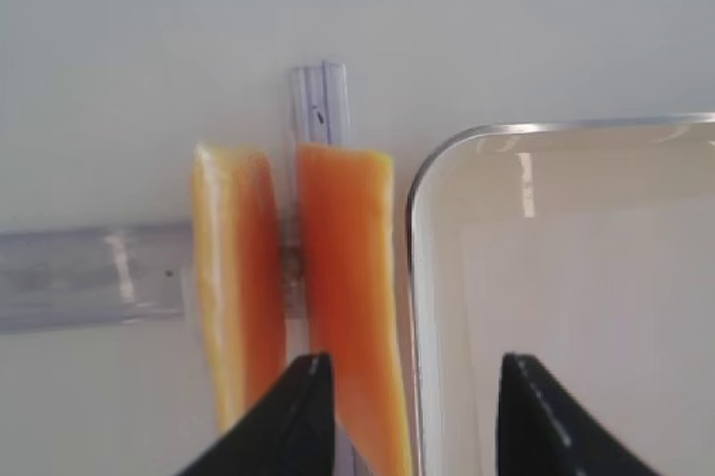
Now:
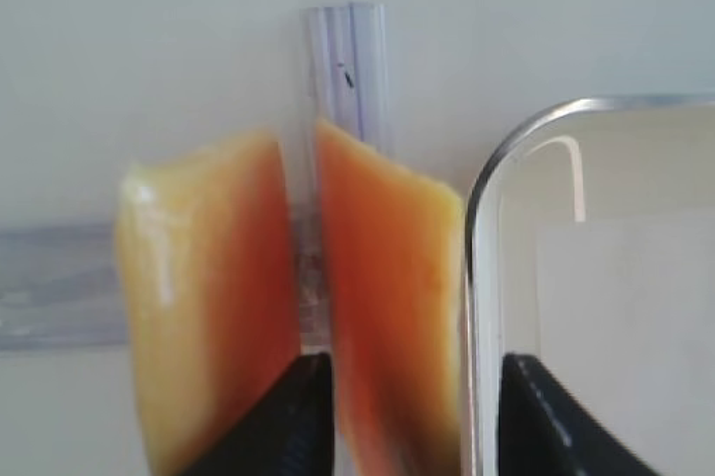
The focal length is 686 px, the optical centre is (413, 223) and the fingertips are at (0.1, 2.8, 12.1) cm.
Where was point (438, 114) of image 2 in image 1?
[386, 140]
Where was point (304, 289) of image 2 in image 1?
[286, 275]
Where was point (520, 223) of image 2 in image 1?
[448, 224]
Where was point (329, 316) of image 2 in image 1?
[305, 294]
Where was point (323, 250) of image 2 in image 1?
[301, 240]
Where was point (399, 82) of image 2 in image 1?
[358, 118]
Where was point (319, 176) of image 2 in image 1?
[299, 183]
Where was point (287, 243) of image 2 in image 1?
[275, 238]
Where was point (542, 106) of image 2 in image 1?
[466, 128]
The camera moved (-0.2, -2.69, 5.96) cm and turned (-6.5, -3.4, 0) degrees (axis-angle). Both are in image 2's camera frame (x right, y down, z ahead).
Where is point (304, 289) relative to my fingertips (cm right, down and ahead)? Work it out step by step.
Same point in image 1: (286, 275)
Lens distortion: small
Corrected for the turn = (286, 275) rotated by (6.5, 3.4, 0) degrees = (328, 197)
Disparity in y = 197 − 289 = -92 px
Pixels from centre = 197 − 223 = -26 px
Depth = (focal length × move down − pixels from centre × move ahead) / disparity = (686 × (-2.69) − (-26) × 5.96) / (-92) = (-1845.34 − (-154.96)) / (-92) = -1690.38 / (-92) = 18.4 cm
Right of the camera = (x − centre x) × depth / focal length = (304 − 413) × 18.4 / 686 = -2.9 cm
Down from the camera = (y − centre y) × depth / focal length = (289 − 223) × 18.4 / 686 = 1.8 cm
From the fingertips = (right, down, depth) − fingertips = (-2.9, 1.8, 18.4) − (0.1, 2.8, 12.1) = (-3.0, -1.0, 6.3) cm
Between the fingers? no
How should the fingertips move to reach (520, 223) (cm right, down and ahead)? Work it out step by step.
Same point in image 1: (448, 224)
Lens distortion: small
Corrected for the turn = (448, 224) rotated by (6.5, 3.4, 0) degrees = (489, 146)
Disparity in y = 146 − 223 = -77 px
Pixels from centre = 146 − 223 = -77 px
Depth = (focal length × move down − pixels from centre × move ahead) / disparity = (686 × (-2.69) − (-77) × 5.96) / (-77) = (-1845.34 − (-458.92)) / (-77) = -1386.42 / (-77) = 18.0 cm
Right of the camera = (x − centre x) × depth / focal length = (520 − 413) × 18.0 / 686 = 2.8 cm
Down from the camera = (y − centre y) × depth / focal length = (223 − 223) × 18.0 / 686 = 0.0 cm
From the fingertips = (right, down, depth) − fingertips = (2.8, 0.0, 18.0) − (0.1, 2.8, 12.1) = (2.7, -2.8, 5.9) cm
Between the fingers? no
